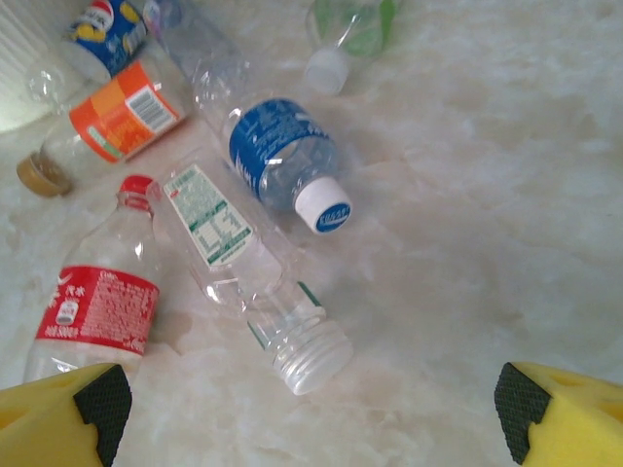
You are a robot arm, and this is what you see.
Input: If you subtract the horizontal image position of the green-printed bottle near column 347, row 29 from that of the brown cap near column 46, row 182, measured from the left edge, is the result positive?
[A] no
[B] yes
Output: A
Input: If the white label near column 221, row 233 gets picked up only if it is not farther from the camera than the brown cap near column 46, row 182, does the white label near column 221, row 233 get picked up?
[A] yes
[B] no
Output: A
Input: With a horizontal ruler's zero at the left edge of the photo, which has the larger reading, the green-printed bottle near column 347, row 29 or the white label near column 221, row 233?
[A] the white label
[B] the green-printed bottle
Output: B
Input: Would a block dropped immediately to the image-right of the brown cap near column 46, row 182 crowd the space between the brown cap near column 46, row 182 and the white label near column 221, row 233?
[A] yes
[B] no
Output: A
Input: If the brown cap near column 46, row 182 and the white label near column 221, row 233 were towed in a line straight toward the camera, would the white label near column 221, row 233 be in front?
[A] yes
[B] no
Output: A
